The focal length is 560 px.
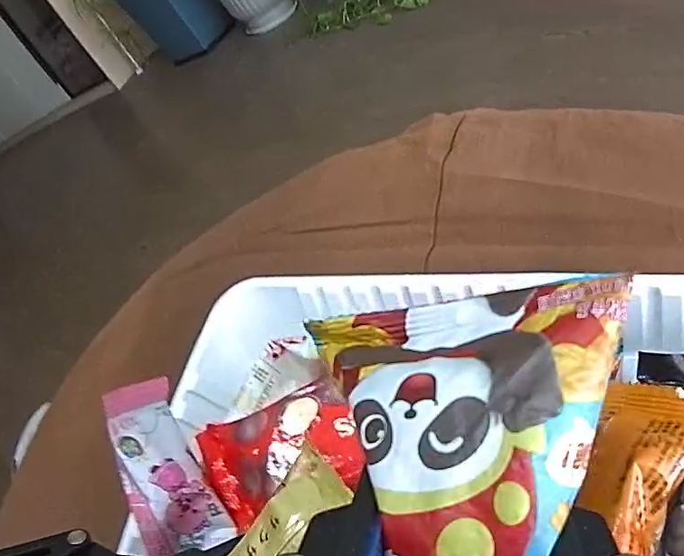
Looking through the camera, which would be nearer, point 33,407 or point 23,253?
point 33,407

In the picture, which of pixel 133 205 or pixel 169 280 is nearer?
pixel 169 280

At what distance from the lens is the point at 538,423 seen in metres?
0.085

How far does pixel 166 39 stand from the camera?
7.489 feet

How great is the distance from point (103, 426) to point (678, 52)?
48.82 inches

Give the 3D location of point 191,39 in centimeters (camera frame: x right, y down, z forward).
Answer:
(-70.4, -104.8, 224.0)

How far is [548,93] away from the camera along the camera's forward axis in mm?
1087

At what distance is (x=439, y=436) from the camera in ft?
0.300

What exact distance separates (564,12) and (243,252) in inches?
51.22

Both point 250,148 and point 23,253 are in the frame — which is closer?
point 250,148

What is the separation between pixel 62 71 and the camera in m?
2.820

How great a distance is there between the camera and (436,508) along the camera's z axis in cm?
8.6

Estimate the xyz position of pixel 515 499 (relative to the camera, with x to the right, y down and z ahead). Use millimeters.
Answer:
(27, 36, 81)

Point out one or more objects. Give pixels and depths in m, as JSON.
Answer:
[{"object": "panda bag", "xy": [463, 467], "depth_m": 0.087}]

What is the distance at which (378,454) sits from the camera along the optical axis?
0.096 meters

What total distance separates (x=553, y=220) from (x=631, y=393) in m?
0.119

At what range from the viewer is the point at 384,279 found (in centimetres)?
23.6

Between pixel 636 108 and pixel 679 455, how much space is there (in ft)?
3.365
